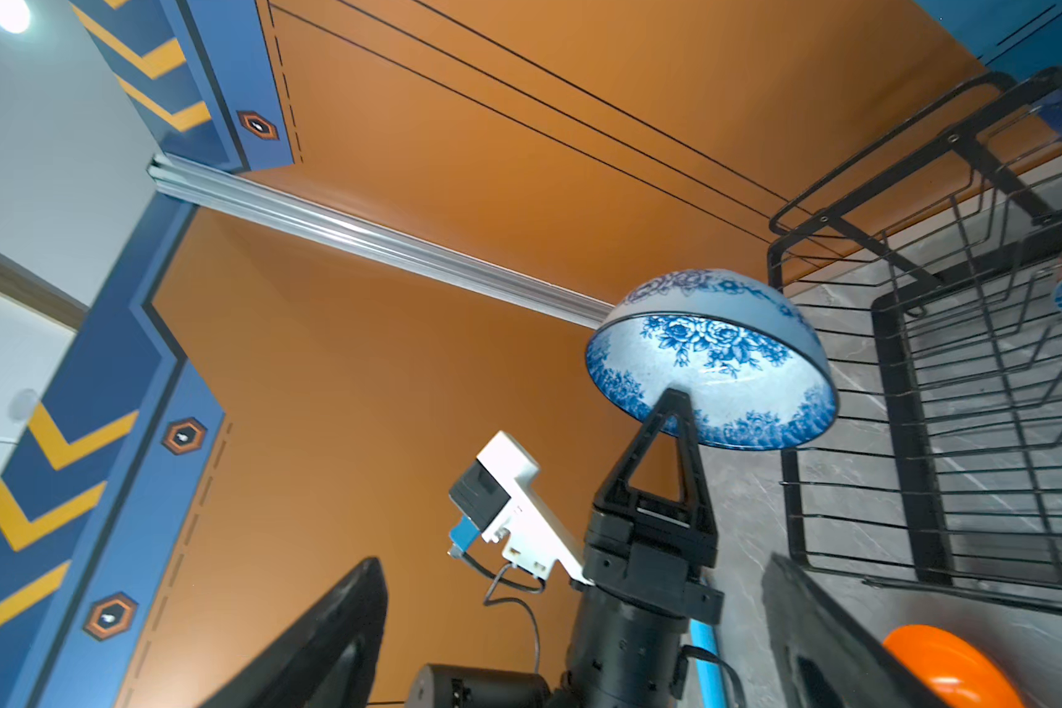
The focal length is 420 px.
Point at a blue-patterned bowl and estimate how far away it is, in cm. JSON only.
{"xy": [729, 343], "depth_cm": 23.7}
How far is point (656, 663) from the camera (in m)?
0.20
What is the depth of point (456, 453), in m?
0.70
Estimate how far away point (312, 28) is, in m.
0.41
